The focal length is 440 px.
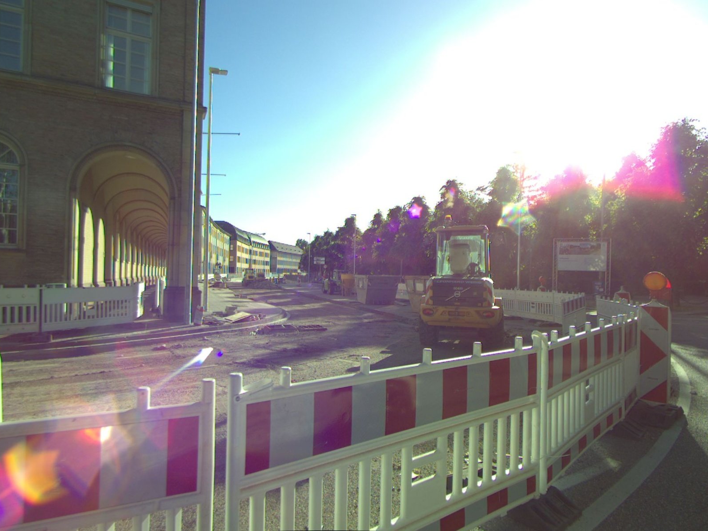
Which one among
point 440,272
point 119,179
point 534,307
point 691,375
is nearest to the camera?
point 691,375

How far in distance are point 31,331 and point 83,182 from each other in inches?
241

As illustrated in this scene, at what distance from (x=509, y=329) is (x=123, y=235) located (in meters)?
22.7

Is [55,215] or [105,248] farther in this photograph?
[105,248]

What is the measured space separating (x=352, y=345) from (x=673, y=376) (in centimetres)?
566

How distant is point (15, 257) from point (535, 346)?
40.8 feet

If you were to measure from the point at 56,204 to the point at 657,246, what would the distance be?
2758 centimetres

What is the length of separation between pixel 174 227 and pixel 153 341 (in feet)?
12.4

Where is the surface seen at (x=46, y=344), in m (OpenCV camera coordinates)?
(-6.21, 1.52, 8.44)

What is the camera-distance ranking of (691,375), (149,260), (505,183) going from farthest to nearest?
(149,260) > (505,183) > (691,375)

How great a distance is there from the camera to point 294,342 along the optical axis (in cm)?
995

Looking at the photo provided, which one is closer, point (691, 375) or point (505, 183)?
point (691, 375)

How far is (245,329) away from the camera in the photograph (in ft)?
40.9

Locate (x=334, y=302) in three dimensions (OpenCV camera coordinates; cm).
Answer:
(-110, 198, 2462)

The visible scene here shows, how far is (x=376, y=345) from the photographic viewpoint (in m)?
9.82

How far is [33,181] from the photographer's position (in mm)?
10618

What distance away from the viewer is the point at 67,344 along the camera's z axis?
8560 millimetres

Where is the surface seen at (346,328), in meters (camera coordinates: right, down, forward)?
(-0.23, 1.80, 13.00)

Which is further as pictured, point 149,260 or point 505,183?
point 149,260

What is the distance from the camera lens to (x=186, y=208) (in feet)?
38.3

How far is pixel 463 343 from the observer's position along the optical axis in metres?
10.4

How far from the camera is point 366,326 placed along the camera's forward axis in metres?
13.5

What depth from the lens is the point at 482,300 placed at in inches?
364
